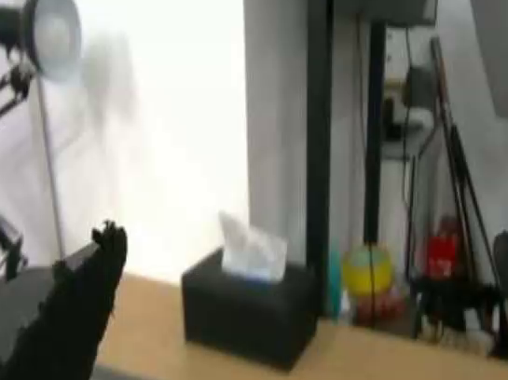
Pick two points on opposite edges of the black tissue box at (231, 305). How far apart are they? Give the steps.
Actual size ≈ 22.7 cm
Opposite edges: (183, 296), (316, 322)
Size in pixels = √((316 − 183)² + (322 − 296)²) = 136 px
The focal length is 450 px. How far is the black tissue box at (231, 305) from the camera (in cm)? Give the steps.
Distance = focal length × actual size ÷ size in pixels = 450 × 22.7 ÷ 136 = 75.1 cm
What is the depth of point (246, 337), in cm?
72.4
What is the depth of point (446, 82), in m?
2.709
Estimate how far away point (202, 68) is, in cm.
84.2
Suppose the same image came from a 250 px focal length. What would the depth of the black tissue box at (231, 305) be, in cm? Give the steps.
Distance = focal length × actual size ÷ size in pixels = 250 × 22.7 ÷ 136 = 41.7 cm
